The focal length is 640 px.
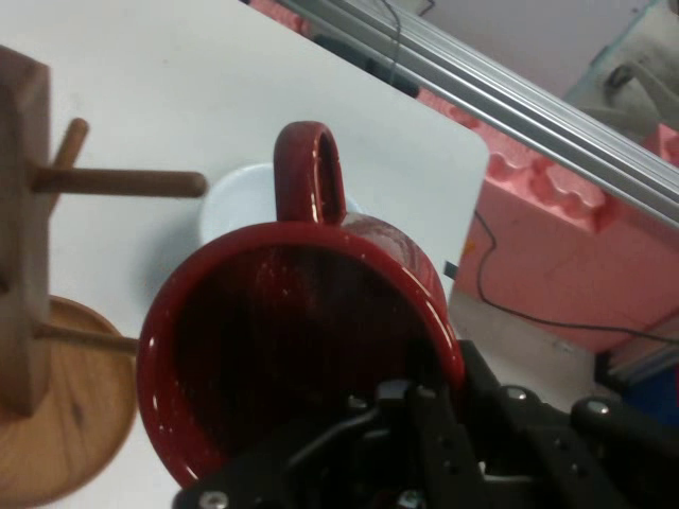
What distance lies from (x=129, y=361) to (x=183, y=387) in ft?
0.975

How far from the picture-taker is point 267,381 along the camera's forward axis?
21.9cm

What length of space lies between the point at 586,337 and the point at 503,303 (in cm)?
19.0

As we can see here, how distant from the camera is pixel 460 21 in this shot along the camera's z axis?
1.035 meters

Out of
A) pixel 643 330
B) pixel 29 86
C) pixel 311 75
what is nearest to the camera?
pixel 29 86

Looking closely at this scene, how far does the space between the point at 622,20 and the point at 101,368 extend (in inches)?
35.25

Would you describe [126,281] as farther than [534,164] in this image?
No

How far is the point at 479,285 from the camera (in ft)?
4.327

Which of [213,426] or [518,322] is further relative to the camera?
[518,322]

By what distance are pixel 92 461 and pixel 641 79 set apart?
1.963m

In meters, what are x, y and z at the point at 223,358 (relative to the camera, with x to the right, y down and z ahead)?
(-0.038, 0.034, 0.207)

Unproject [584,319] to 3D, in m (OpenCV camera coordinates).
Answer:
(0.494, 0.134, 1.311)

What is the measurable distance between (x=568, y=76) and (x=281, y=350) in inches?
39.28

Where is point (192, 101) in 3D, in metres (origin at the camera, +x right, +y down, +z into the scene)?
(-0.142, -0.148, 0.622)

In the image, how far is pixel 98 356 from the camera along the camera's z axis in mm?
459

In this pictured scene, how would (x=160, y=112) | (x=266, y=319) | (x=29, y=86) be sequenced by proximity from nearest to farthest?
1. (x=29, y=86)
2. (x=266, y=319)
3. (x=160, y=112)

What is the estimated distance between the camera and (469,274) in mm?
1297

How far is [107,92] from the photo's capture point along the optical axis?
59.3 centimetres

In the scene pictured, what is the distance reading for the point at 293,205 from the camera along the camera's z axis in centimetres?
17.2

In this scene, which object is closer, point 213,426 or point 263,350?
point 213,426

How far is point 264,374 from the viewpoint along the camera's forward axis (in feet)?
0.718

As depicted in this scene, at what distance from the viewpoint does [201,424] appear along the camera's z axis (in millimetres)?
189

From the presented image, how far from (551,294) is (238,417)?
3.814 feet
